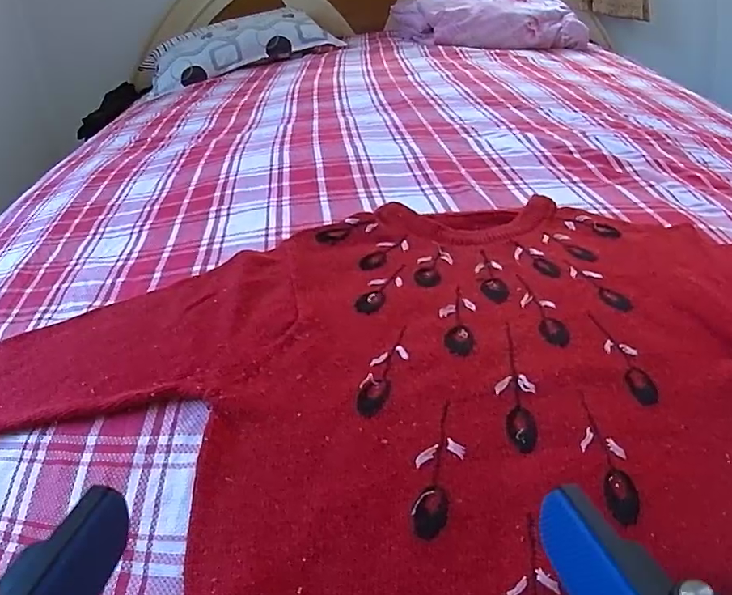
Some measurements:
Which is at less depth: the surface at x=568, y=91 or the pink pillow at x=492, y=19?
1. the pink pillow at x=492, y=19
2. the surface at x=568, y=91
2.
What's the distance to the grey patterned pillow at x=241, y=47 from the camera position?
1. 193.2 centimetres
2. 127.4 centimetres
2.
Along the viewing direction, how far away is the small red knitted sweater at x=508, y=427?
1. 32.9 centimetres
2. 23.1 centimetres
2.
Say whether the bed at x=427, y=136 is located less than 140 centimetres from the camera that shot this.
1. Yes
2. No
1.
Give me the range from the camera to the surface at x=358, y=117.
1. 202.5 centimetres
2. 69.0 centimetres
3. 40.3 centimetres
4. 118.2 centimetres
2.
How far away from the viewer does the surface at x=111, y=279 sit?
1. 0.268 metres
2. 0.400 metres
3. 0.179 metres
2.
